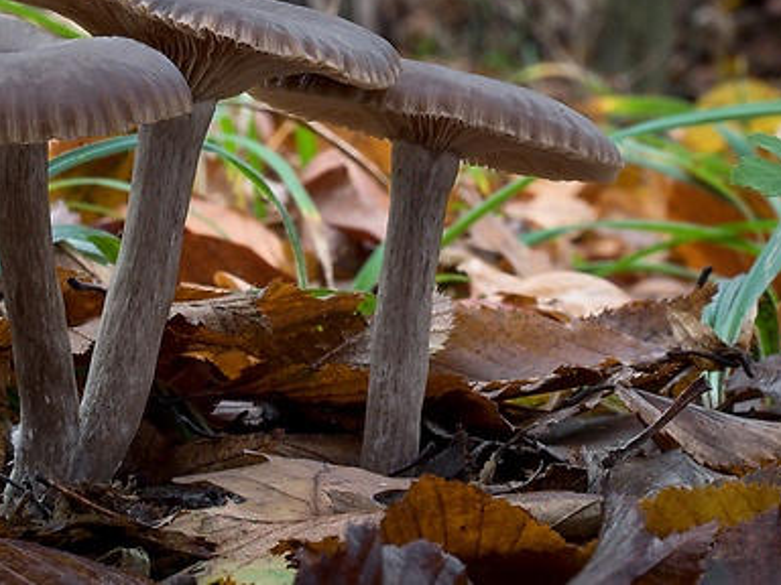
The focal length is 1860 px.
Please report the distance between the lens and the fungus seen at [15, 135].
Options: 249 millimetres | 126 millimetres
249 millimetres
What is the true 3D distance from the mushroom seen at [173, 145] to the mushroom stem seen at [139, 291] in mm? No need to be exact.
24 millimetres
What's the z-distance of the pale mushroom cap seen at [206, 27] from the camera?
Options: 268 millimetres | 149 millimetres
268 millimetres
How far is pixel [468, 362] to pixel [118, 413]?
Options: 19 millimetres | 74 millimetres | 38 millimetres
74 millimetres
Camera-to-mushroom stem seen at [139, 291] range?
Options: 726 millimetres | 462 millimetres | 294 millimetres
294 millimetres
How far off is the mushroom seen at [173, 145] from whoever took this picture?
Options: 168 millimetres | 297 millimetres | 932 millimetres | 526 millimetres
297 millimetres
Quick one: depth of pixel [468, 362]?
Options: 338 millimetres | 638 millimetres
338 millimetres
Need depth of pixel [118, 413] from the camera.
Options: 294 millimetres | 207 millimetres
294 millimetres
